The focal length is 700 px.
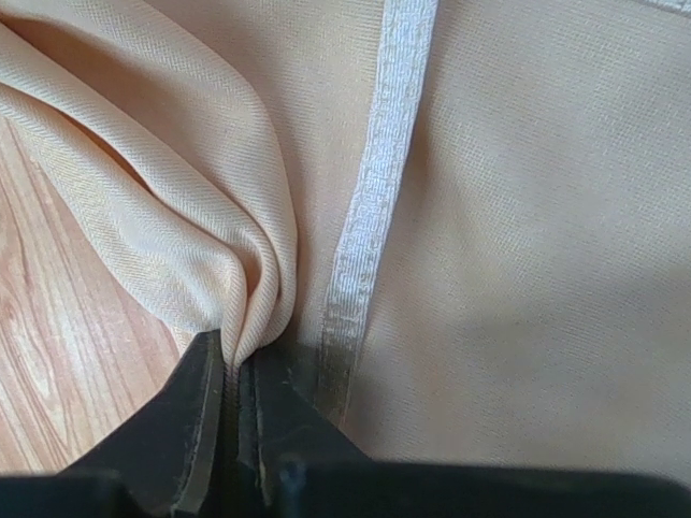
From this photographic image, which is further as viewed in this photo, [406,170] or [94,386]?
[94,386]

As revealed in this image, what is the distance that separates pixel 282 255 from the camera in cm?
13.1

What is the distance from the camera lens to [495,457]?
0.471 feet

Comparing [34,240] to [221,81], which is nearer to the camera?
[221,81]

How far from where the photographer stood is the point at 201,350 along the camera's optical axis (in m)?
0.126

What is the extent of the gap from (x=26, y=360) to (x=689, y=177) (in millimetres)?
166

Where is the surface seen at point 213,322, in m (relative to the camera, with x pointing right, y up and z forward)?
(-0.027, -0.013, 0.139)

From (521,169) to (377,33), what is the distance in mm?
34

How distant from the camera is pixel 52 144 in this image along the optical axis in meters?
0.123

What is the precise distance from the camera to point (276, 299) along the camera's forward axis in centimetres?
13.4

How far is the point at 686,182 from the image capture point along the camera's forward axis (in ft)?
0.389

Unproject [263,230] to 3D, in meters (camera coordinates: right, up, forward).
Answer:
(-0.016, 0.005, 0.130)

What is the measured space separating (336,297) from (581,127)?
5.2 centimetres

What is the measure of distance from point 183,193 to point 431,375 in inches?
2.38

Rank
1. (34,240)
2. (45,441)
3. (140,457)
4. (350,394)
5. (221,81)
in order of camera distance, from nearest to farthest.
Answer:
(140,457) < (221,81) < (350,394) < (34,240) < (45,441)

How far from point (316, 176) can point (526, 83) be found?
4.0 cm

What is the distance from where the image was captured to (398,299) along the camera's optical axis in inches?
5.44

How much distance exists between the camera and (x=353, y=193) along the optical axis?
13.2cm

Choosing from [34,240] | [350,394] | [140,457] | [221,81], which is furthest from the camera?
[34,240]

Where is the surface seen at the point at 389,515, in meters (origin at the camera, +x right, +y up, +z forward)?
(0.002, -0.012, 0.033)

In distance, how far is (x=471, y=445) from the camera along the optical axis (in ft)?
0.474

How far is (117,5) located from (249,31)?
0.086 ft

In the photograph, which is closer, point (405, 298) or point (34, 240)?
point (405, 298)
